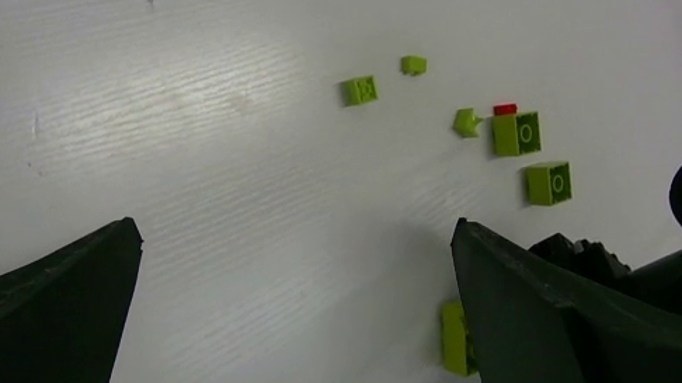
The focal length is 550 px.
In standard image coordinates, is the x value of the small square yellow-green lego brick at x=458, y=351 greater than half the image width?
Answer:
Yes
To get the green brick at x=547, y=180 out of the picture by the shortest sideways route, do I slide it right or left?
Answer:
Right
